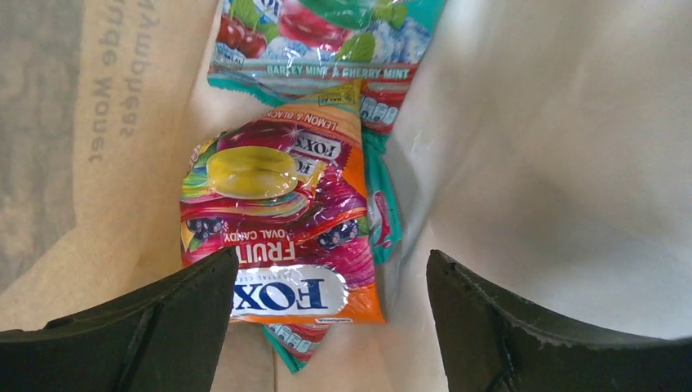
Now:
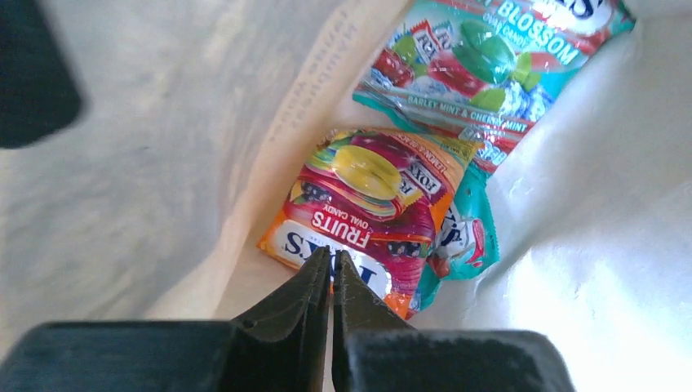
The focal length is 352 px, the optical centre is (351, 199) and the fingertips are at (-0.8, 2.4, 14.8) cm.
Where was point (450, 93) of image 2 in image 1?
[311, 52]
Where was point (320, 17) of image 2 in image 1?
out of view
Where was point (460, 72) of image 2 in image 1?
[316, 23]
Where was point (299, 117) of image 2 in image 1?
[130, 121]
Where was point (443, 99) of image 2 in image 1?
[306, 60]
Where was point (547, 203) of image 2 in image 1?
[447, 155]
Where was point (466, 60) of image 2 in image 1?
[318, 7]
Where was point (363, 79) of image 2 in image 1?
[212, 58]
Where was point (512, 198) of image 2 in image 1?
[415, 157]
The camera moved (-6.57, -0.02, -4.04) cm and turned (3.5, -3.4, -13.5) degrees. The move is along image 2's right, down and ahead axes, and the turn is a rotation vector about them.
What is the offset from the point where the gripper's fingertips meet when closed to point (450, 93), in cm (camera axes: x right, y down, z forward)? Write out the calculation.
Match in image 1: (311, 52)
Lens distortion: small
Without the rotation = (311, 52) rotated by (-3.5, 3.4, 13.5) degrees = (365, 74)
Shift in x = 365 - 450 = -85 px
Pixels from centre = 365 - 351 = 14 px
Depth = (focal length · move right - pixels from centre · move ahead) / shift = (352 · (-6.57) - 14 · (-4.04)) / (-85) = (-2312.64 - (-56.56)) / (-85) = -2256.08 / (-85) = 26.5 cm
Right of the camera = (x - centre x) · depth / focal length = (450 - 351) · 26.5 / 352 = 7.5 cm
Down from the camera = (y - centre y) · depth / focal length = (93 - 199) · 26.5 / 352 = -8.0 cm
Offset = (right, down, depth) - fingertips = (7.5, -8.0, 26.5) - (-0.8, 2.4, 14.8) = (8.3, -10.4, 11.7) cm
Between the fingers? no
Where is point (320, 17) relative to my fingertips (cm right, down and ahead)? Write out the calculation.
Match in image 1: out of view, so can't triangulate
Estimated depth ≈ 20.2 cm
Right of the camera = (x - centre x) · depth / focal length = (320 - 351) · 20.2 / 352 = -1.8 cm
Down from the camera = (y - centre y) · depth / focal length = (17 - 199) · 20.2 / 352 = -10.4 cm
Offset = (right, down, depth) - fingertips = (-1.8, -10.4, 20.2) - (-0.8, 2.4, 14.8) = (-1.0, -12.8, 5.4) cm
Between the fingers? no
